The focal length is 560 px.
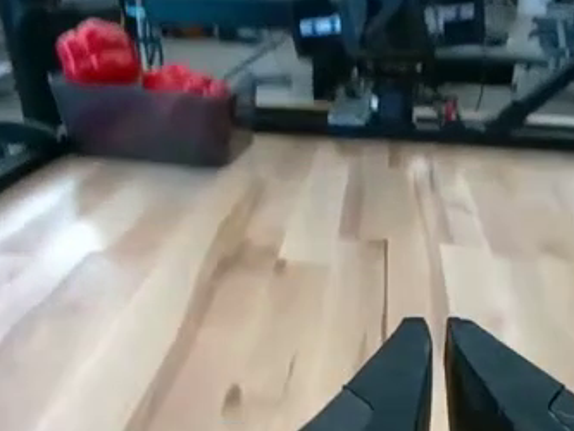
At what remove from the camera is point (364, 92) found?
0.821m

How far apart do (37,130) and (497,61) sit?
748 mm

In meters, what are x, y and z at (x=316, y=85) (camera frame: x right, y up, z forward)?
(0.057, 0.238, 1.043)

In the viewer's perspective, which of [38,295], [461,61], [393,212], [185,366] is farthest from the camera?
[461,61]

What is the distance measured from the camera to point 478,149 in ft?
2.257

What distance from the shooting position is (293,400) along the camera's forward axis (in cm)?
30.3

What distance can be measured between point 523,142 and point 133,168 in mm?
469

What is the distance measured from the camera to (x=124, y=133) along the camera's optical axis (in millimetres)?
630

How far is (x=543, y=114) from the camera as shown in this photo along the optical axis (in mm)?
756

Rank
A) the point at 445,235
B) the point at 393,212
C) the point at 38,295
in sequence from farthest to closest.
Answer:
the point at 393,212 > the point at 445,235 > the point at 38,295

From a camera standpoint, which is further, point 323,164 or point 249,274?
point 323,164

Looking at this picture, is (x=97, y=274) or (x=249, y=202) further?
(x=249, y=202)

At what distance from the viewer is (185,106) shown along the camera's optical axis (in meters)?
0.596

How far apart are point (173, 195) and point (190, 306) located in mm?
195

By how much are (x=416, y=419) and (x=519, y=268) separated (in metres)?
0.399

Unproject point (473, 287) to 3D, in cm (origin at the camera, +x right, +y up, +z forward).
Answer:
(13.9, -5.3, 39.9)

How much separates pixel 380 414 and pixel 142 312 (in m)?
0.339

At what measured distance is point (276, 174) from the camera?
0.611m

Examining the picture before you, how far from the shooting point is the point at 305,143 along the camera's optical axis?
0.701 meters

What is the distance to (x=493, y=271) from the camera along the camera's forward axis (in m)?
0.419

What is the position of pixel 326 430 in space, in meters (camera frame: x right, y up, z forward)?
(0.005, -0.025, 0.063)

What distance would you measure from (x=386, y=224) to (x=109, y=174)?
295 mm
